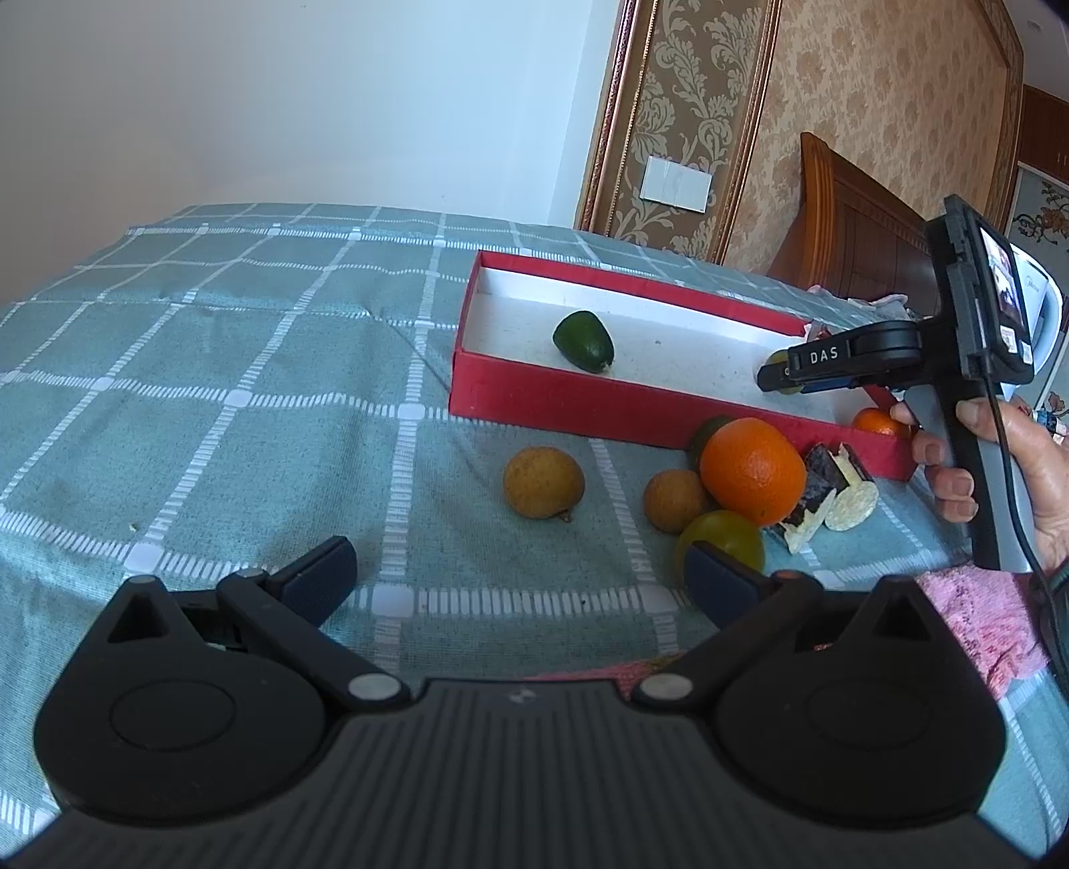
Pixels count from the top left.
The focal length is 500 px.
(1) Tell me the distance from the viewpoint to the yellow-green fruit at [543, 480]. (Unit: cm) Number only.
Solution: 17.7
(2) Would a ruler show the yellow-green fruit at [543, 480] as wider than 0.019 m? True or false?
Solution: true
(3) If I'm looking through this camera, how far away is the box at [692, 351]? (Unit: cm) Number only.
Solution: 36.0
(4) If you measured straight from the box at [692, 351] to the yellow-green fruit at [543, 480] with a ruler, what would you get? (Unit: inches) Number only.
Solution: 9.1
